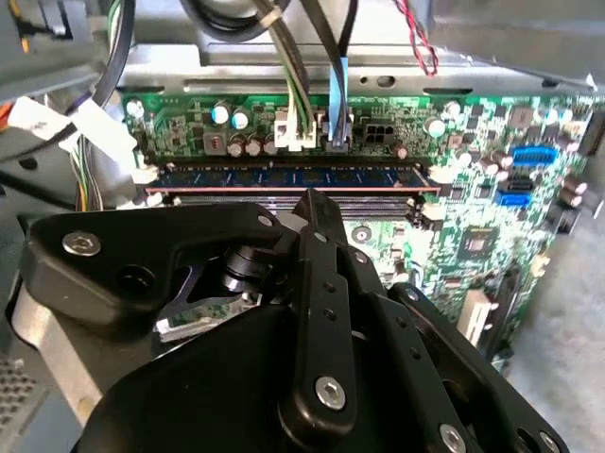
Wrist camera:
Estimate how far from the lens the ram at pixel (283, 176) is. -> Maybe 7.1 in.
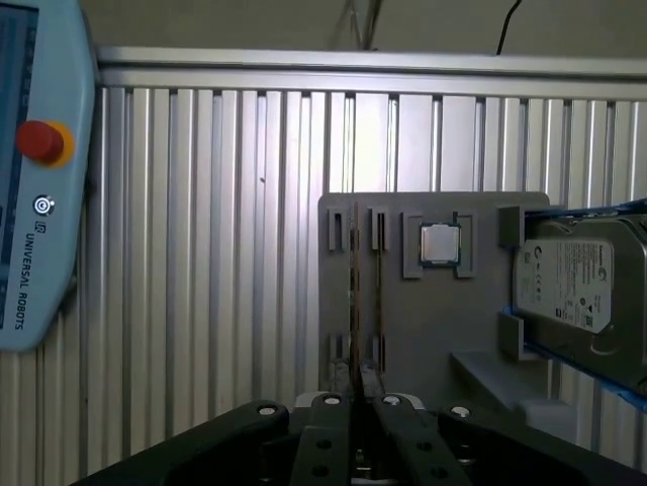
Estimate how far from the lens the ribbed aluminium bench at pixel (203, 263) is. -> Maybe 14.1 in.
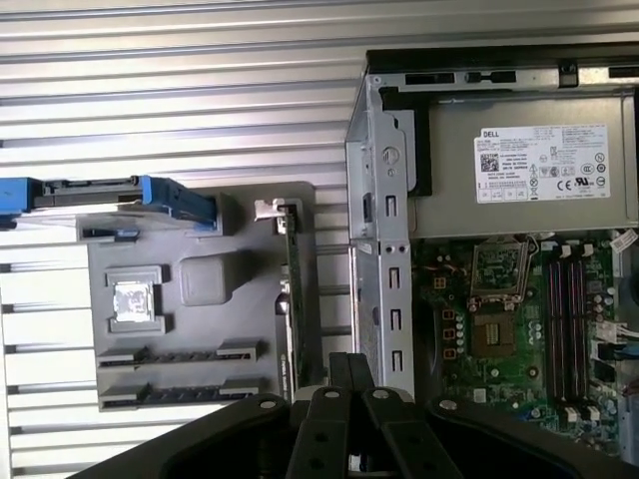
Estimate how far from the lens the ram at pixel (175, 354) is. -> Maybe 14.6 in.
